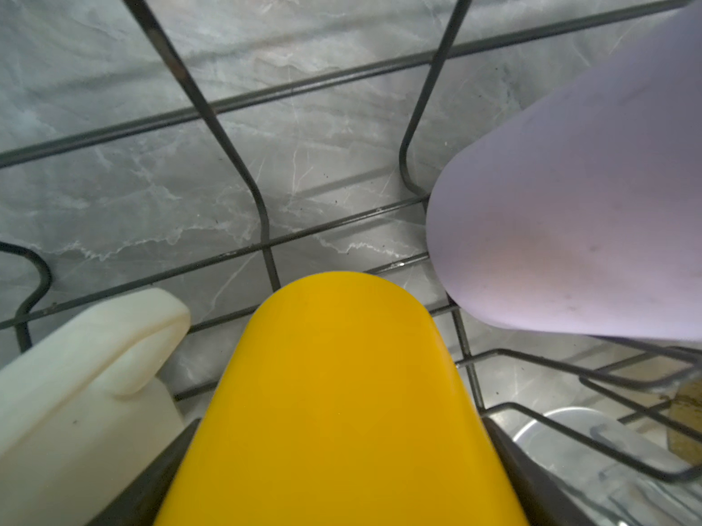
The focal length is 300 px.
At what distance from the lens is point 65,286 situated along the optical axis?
0.485 feet

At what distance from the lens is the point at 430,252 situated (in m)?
0.140

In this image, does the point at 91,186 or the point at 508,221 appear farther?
the point at 91,186

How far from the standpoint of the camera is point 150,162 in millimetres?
155

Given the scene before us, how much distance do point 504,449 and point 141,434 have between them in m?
0.116

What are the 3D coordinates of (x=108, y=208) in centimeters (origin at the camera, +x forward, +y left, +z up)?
(15.2, 12.4, 2.6)

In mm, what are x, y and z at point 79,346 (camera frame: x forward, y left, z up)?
(73, 67, -19)

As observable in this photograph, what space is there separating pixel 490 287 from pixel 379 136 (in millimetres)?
100

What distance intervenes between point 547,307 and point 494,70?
0.146 metres

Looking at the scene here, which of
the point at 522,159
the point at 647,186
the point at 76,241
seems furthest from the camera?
the point at 76,241

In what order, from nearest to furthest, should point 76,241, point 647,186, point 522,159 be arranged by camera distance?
point 647,186, point 522,159, point 76,241

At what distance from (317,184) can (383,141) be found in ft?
0.143

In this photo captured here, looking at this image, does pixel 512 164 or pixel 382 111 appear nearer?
pixel 512 164

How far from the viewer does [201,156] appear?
158 mm

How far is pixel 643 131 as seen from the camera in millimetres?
56

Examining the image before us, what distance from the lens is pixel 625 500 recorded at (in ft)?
0.342

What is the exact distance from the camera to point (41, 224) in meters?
0.148

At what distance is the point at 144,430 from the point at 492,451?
0.374 ft

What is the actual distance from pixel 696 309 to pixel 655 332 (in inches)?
0.59

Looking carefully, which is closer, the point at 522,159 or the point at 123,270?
the point at 522,159

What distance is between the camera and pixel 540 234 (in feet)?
0.266

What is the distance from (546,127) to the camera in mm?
80

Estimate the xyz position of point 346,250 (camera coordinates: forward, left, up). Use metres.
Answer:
(0.165, 0.003, 0.006)
